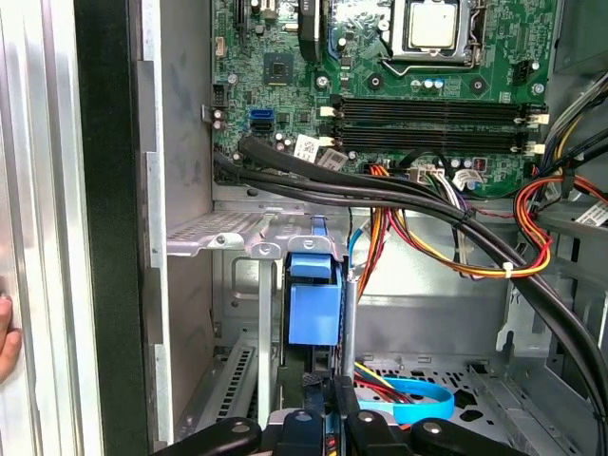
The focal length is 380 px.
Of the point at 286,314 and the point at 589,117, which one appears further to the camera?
the point at 589,117

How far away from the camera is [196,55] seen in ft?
0.81

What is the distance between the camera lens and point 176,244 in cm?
16.2

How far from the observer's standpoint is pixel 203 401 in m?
0.25

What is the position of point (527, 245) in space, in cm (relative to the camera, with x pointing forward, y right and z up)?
(26.8, 16.1, -0.9)

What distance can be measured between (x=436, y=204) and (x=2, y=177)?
34.8cm

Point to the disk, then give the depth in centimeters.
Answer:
[313, 304], 15.8 centimeters

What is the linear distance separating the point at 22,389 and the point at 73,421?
0.06 meters

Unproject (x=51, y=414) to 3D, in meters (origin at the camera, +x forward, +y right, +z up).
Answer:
(0.349, -0.237, -0.171)

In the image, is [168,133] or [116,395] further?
[168,133]

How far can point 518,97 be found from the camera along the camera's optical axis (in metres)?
0.27

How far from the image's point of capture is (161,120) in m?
0.14

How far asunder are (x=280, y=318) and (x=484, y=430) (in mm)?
181

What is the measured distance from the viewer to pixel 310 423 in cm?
10.8

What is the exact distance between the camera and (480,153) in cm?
27.7

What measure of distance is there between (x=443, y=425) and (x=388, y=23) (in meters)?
0.26

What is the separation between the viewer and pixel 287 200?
0.30 metres

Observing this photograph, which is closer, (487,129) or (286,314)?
(286,314)
